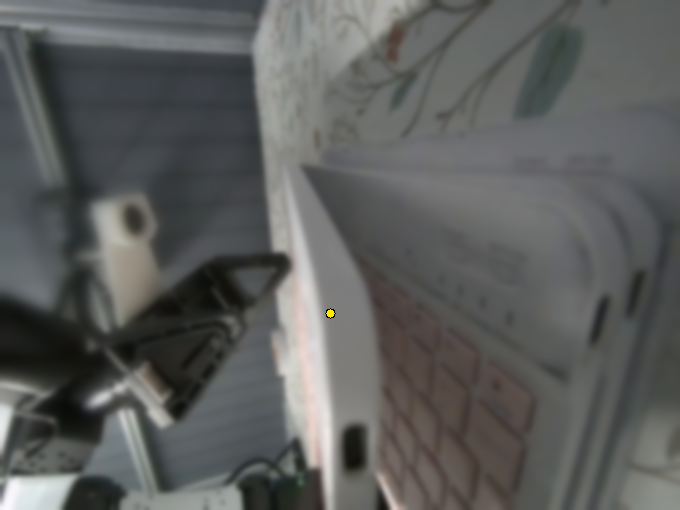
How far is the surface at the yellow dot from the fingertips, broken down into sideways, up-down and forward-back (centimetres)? left 0.3cm, then up 5.7cm, then back 0.8cm
